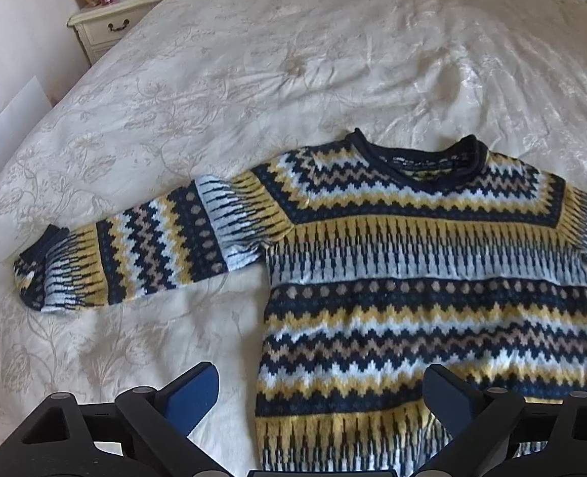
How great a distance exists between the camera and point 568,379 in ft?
0.99

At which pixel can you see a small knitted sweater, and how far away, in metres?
(427, 274), 0.396 metres

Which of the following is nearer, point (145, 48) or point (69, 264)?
point (69, 264)

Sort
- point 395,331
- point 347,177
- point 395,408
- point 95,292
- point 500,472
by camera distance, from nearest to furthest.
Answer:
point 500,472 → point 395,408 → point 395,331 → point 95,292 → point 347,177

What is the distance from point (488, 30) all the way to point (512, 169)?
61.1 centimetres

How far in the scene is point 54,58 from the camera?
1366 millimetres

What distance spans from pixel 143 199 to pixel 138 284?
12.8 cm

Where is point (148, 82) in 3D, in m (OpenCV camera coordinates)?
(-0.291, -0.316, 0.669)

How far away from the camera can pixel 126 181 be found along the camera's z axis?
50.3 cm

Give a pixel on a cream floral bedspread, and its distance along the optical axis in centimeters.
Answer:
[223,72], 66.7 centimeters

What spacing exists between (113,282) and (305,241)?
0.24 metres

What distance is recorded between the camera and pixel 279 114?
570 mm

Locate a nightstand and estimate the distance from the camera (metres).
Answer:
[118,16], 1.388 metres

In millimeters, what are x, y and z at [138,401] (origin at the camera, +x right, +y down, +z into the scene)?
(-42, 42, 87)

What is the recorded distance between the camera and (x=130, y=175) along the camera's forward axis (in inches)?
20.09

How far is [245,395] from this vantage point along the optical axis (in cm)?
33.1

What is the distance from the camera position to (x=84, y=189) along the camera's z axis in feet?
1.63

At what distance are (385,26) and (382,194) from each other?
0.56 metres

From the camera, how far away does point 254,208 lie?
45.8cm

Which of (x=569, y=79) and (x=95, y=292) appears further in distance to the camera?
(x=569, y=79)
